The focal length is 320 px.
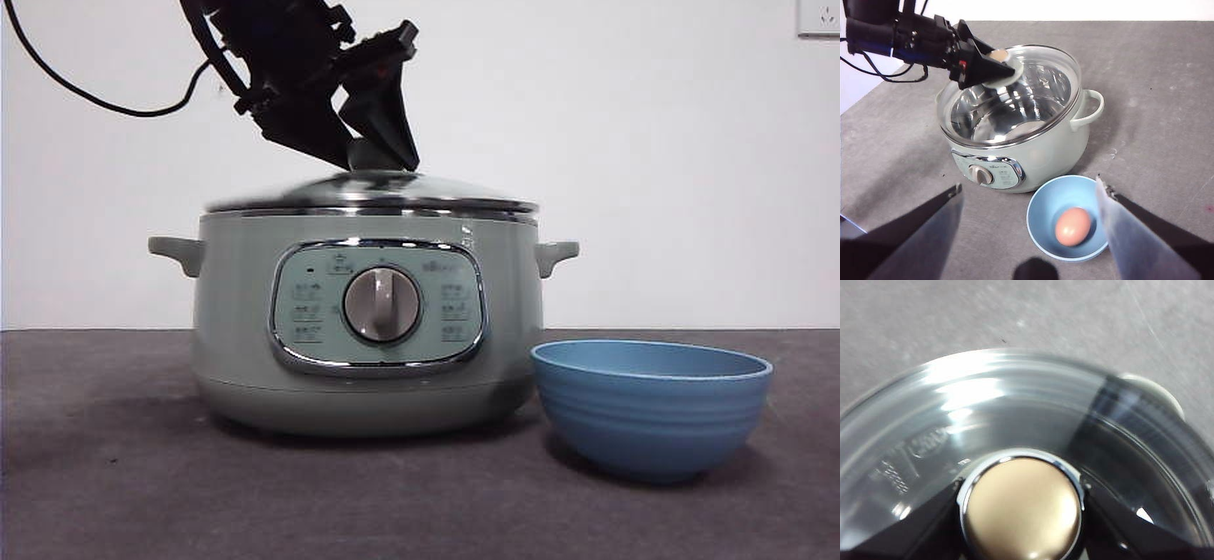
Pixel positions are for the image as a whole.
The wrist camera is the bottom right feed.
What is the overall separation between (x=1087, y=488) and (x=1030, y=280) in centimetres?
43.5

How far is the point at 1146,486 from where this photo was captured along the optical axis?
6.80 inches

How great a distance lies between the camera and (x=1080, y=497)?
11.2cm

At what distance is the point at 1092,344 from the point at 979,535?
0.366 meters

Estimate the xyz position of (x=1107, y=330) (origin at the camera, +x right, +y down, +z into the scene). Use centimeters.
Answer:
(10.7, -11.9, 43.6)

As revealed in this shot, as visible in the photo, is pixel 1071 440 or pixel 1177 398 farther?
pixel 1177 398

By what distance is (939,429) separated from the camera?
18.7cm

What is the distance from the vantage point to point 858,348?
0.401 m

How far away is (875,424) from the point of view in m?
0.175

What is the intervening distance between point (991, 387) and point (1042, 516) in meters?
0.115

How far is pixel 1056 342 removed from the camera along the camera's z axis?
1.378ft

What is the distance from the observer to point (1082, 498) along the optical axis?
112mm

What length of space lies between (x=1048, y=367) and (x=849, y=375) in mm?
283

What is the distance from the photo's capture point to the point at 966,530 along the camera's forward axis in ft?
0.314

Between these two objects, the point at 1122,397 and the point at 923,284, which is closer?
the point at 1122,397

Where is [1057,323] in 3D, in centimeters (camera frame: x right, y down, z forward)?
(4.1, -13.1, 43.9)

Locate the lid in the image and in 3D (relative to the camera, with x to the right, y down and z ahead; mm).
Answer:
(1002, 415), at (-15, -3, 196)

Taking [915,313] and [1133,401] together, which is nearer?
[1133,401]
